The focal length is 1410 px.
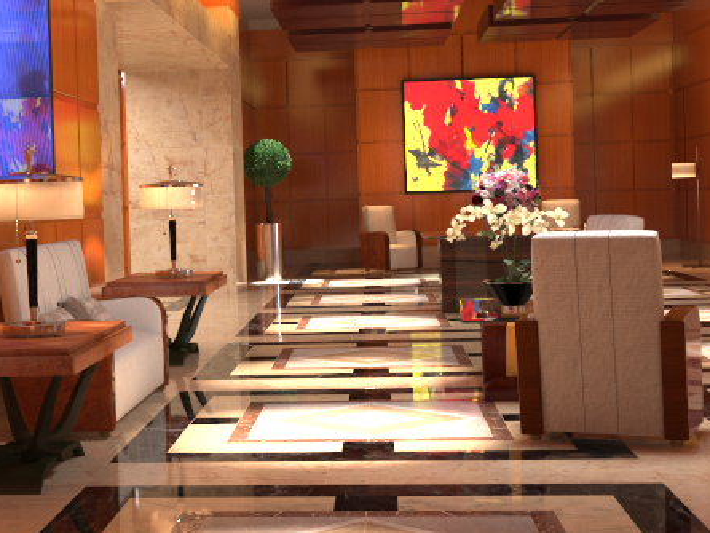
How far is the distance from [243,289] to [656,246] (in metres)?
11.8

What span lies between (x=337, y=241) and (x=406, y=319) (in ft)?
36.4

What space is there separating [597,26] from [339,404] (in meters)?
12.4

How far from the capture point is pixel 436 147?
21688 millimetres

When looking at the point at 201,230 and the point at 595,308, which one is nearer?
the point at 595,308

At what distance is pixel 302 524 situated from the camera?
199 inches

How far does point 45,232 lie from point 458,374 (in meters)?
2.76

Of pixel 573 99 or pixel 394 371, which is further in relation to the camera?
pixel 573 99

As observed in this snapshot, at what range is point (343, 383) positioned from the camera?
8.76 meters

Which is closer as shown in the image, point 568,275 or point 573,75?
point 568,275

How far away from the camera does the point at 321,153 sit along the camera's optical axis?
78.7 feet

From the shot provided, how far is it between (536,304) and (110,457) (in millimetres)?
2047

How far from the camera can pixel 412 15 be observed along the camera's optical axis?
17.1m

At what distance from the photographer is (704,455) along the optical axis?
627 cm

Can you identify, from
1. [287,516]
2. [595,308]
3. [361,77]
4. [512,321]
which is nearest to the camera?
[287,516]

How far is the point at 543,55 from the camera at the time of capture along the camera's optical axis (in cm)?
2166

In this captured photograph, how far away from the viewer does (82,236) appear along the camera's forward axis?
9.71 m

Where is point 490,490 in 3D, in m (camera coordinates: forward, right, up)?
(5.59, 0.52, -0.86)

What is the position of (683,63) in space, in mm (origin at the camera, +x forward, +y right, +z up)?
(22990, 5156, 3226)

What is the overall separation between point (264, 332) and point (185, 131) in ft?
18.4

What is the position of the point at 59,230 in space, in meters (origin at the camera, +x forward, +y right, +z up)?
(8.99, -1.90, 0.23)

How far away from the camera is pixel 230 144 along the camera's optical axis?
17.1 m

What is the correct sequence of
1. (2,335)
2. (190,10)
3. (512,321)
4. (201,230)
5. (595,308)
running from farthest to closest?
1. (201,230)
2. (190,10)
3. (512,321)
4. (595,308)
5. (2,335)
